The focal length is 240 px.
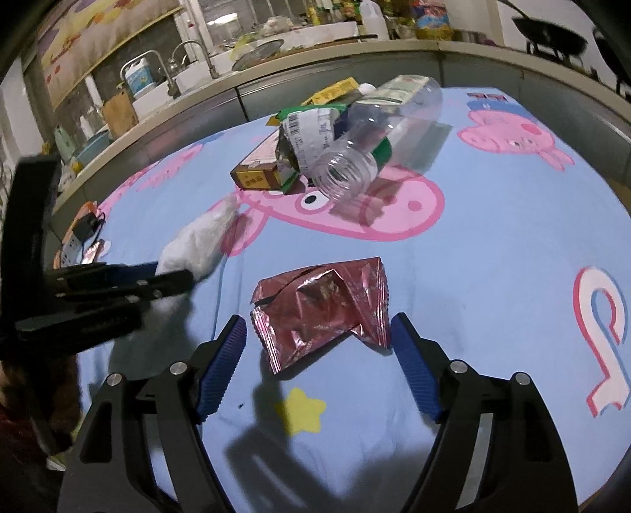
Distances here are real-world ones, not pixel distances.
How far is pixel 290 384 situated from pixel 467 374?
88mm

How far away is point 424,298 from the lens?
0.404ft

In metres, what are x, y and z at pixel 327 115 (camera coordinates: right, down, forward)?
(0.008, -0.116, 0.174)

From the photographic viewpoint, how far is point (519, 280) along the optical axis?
0.356ft

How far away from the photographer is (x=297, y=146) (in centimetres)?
19.6

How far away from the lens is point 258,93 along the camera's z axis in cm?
61.6

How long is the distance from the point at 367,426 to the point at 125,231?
39.9cm

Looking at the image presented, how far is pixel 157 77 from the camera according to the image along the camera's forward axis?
79.2cm

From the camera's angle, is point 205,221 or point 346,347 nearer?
point 346,347

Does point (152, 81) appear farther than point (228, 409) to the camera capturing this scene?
Yes

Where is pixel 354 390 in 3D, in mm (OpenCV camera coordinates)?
(18, 65, 106)

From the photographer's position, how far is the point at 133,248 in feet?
0.810

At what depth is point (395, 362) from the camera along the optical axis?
0.109 meters

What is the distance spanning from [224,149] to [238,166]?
176mm

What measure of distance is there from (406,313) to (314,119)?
164 millimetres

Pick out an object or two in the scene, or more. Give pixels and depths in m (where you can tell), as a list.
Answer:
- power strip (79, 237)
- shiny red snack wrapper (323, 304): 0.126 m
- clear bottle (375, 134)
- kitchen counter (316, 67): 0.594 m
- tissue (201, 241): 0.173 m

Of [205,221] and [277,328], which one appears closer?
[277,328]

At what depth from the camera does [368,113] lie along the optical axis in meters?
0.168
